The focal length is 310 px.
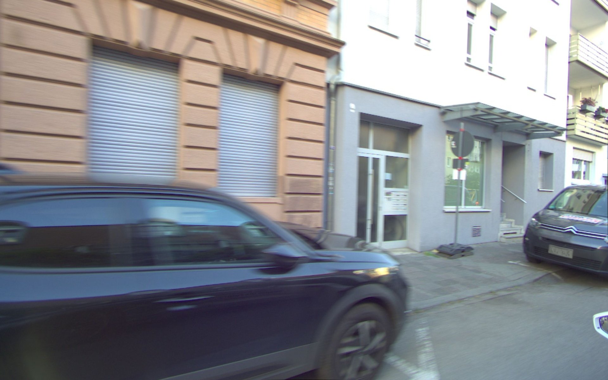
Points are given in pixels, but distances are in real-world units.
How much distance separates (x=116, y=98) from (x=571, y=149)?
16.8 meters

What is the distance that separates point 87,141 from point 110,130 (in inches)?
13.2

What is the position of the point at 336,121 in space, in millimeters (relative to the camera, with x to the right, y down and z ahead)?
(623, -1413, 6429)

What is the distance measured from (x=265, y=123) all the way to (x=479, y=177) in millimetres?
6870

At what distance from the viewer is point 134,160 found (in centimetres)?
481

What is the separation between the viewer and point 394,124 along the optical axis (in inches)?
296

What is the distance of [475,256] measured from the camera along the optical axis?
286 inches

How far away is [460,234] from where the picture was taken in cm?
848

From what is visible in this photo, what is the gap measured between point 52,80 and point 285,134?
3403 millimetres

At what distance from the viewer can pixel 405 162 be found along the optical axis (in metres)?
7.85

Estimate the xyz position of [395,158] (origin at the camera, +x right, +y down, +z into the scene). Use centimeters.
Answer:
(240, -89, 845)

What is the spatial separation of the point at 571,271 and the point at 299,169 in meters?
6.01

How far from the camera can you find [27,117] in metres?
3.89

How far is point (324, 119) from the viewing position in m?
6.49

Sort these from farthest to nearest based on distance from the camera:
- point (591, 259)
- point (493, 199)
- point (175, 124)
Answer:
point (493, 199)
point (591, 259)
point (175, 124)

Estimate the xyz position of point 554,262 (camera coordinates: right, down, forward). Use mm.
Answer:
(5360, 1464, 6735)

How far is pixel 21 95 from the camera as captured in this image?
3866 mm

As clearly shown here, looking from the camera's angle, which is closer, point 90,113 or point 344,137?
point 90,113

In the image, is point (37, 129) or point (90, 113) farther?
point (90, 113)

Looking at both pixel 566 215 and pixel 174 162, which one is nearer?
pixel 174 162

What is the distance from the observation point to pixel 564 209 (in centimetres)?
638

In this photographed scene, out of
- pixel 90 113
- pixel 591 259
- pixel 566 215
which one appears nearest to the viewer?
pixel 90 113

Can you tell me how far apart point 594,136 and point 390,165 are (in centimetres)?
1152
